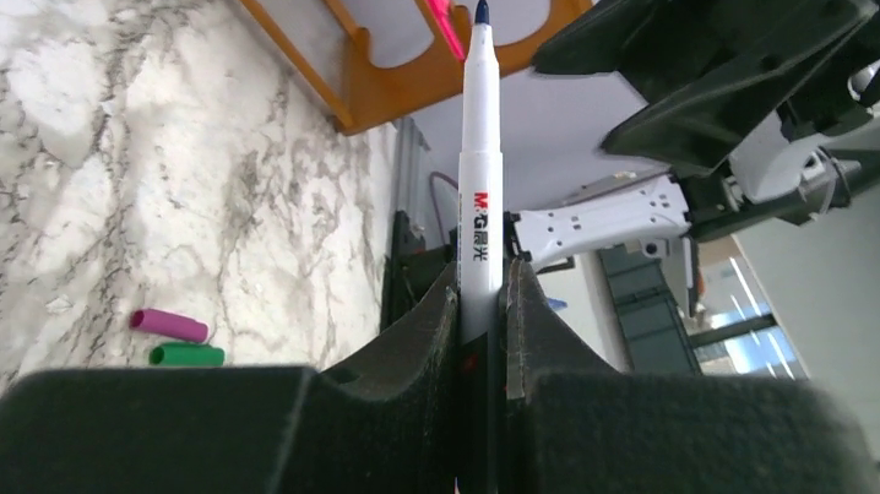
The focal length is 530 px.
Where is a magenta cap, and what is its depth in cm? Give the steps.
Location: (151, 321)
Edge pixels: (132, 316), (207, 333)
Span in pixels = √((207 - 132)² + (333 - 316)²) = 77 px
Physical span ≈ 4.0 cm
Distance from the camera = focal length · physical span / span in pixels = 530 · 4.0 / 77 = 27.5 cm
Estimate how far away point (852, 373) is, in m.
2.558
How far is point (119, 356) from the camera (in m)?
0.266
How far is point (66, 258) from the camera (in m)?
0.257
